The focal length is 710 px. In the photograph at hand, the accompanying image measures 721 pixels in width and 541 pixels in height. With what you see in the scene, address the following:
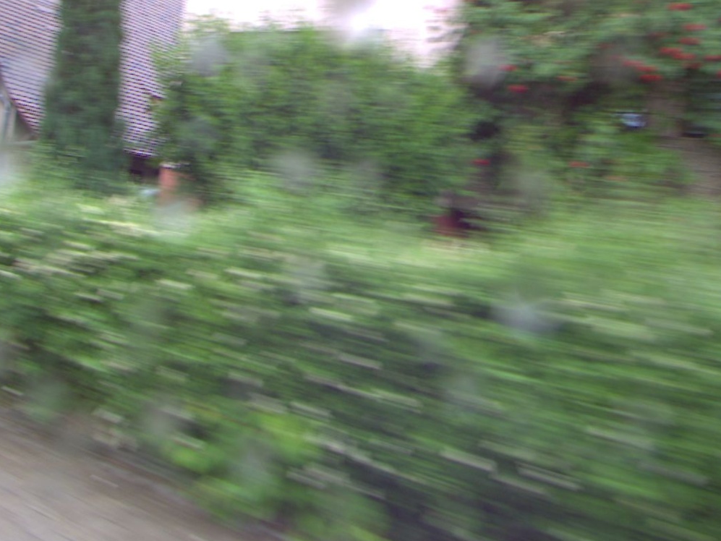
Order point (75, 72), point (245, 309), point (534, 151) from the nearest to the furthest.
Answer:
point (245, 309)
point (75, 72)
point (534, 151)

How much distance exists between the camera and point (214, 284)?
3358 millimetres

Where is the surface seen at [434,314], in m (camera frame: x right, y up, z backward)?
(0.29, -0.17, -2.89)

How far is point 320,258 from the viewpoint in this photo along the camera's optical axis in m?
3.29

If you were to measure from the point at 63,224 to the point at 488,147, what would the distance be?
20.2ft

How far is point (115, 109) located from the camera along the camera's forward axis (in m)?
7.29

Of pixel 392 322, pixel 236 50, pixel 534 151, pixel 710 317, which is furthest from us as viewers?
pixel 534 151

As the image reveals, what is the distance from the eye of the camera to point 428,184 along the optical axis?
7.69 meters

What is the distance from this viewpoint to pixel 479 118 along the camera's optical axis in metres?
9.01

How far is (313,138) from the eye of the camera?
7.05 m

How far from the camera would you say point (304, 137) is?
706 centimetres

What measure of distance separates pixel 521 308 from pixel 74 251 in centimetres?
247

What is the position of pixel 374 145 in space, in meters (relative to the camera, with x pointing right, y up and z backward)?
(0.14, 1.23, -7.21)

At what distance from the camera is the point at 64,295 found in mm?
3860

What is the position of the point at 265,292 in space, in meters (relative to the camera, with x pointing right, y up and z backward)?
(-0.43, -0.09, -3.19)

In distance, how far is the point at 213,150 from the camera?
736 centimetres

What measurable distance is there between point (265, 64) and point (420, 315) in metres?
5.41

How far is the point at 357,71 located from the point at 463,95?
101 inches

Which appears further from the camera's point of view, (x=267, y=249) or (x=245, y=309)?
(x=267, y=249)

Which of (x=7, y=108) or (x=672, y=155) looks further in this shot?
(x=7, y=108)

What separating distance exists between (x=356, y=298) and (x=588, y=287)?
932 millimetres

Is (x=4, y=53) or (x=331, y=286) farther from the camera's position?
(x=4, y=53)

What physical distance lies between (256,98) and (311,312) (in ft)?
15.0
